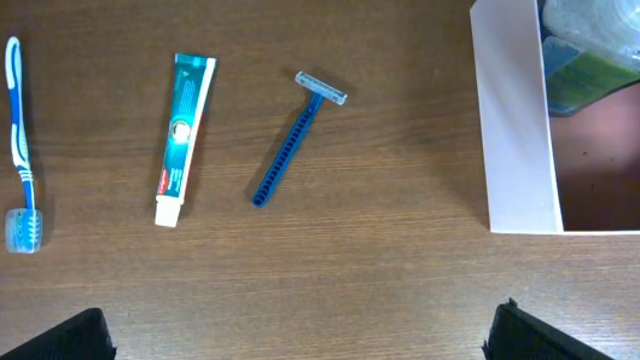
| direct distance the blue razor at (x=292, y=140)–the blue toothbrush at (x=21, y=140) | 23.0 cm. |
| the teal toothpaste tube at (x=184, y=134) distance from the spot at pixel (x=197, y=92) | 3.9 cm. |
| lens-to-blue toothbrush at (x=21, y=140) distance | 31.8 cm. |
